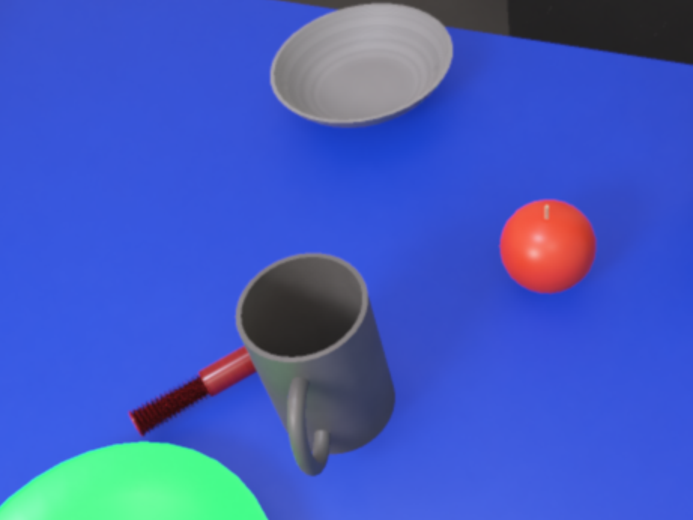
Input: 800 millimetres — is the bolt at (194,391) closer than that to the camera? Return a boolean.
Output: true
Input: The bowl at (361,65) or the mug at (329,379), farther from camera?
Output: the bowl
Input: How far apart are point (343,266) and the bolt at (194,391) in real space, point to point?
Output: 142 millimetres
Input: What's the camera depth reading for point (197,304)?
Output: 662 millimetres
